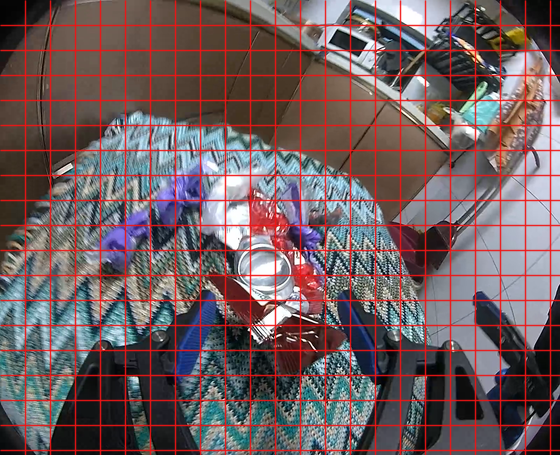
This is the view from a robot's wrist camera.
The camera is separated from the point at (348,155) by one hundred eleven centimetres.
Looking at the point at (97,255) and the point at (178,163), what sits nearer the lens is the point at (97,255).
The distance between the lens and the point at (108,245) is fourteen centimetres.
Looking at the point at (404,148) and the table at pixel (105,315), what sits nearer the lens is the table at pixel (105,315).
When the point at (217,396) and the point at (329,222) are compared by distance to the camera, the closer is the point at (217,396).
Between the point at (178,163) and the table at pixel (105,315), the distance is twenty-three centimetres.
